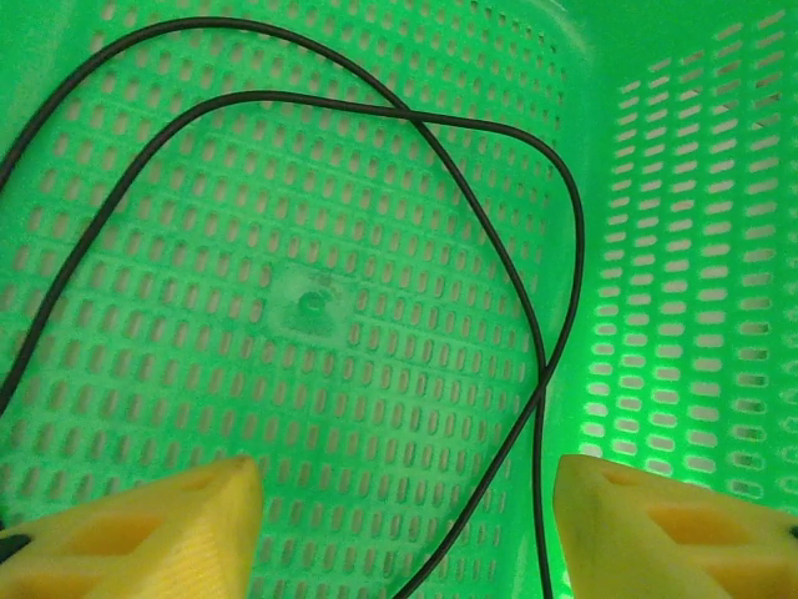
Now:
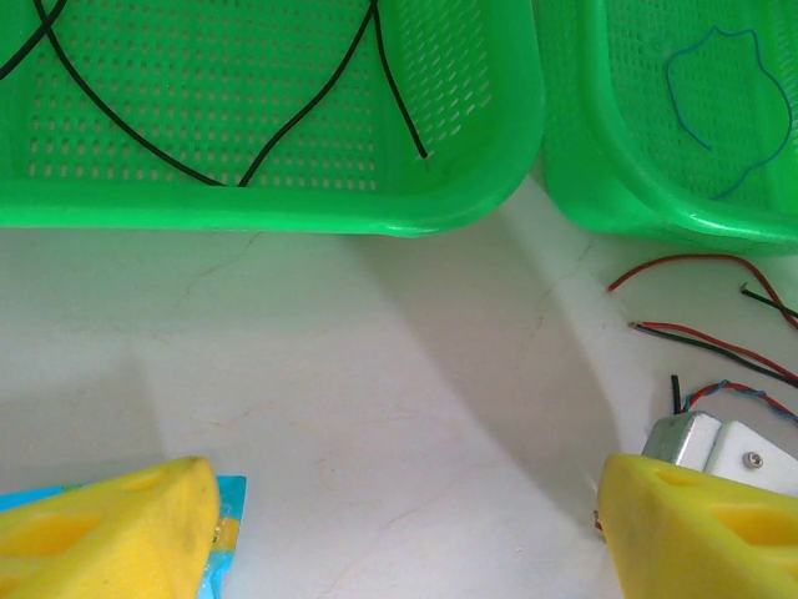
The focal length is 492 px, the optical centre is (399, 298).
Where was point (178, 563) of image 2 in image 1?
on the gripper
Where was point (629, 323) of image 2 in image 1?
out of view
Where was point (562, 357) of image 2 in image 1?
out of view
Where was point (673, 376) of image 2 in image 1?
out of view
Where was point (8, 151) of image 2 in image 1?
out of view
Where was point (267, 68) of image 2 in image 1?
[348, 495]
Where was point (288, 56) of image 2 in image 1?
[388, 473]
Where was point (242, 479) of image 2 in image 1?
out of view
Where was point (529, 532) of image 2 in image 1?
out of view
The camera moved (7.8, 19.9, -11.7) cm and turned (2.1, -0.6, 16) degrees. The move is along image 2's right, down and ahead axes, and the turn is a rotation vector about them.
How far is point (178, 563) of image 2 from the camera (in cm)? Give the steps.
In image 1: it moves with the camera, so can't triangulate
Depth: about 8.1 cm
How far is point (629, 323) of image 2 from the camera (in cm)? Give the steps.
In image 1: out of view, so can't triangulate
Depth: about 30.1 cm
